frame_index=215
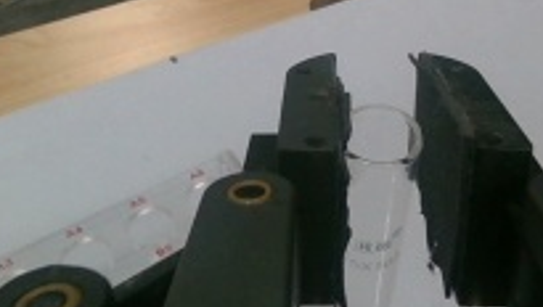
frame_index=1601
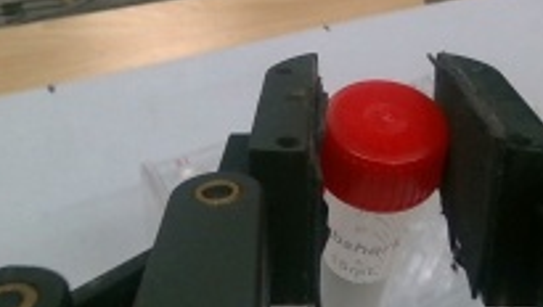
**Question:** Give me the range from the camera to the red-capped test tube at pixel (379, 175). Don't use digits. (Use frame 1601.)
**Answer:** ninety-nine millimetres

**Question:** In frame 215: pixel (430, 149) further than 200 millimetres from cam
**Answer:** no

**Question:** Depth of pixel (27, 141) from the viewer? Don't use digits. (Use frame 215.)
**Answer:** three hundred thirty-six millimetres

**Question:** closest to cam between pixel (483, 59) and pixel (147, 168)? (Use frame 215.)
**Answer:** pixel (147, 168)

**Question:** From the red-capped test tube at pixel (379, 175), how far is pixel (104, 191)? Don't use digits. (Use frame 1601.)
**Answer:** two hundred forty-three millimetres

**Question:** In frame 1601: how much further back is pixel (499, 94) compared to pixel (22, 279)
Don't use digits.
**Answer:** twenty-six millimetres

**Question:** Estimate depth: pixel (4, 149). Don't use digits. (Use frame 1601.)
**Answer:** three hundred thirty-one millimetres

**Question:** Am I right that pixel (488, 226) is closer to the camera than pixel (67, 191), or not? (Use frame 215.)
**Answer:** yes

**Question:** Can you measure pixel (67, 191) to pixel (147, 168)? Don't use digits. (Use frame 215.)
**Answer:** forty-two millimetres

